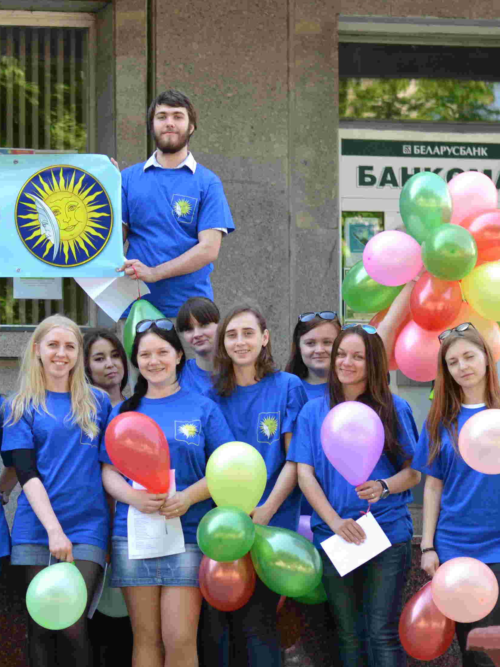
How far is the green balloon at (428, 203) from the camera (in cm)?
835.2
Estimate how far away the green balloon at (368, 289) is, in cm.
878.9
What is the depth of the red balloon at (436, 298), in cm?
827.3
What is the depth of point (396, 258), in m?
8.398
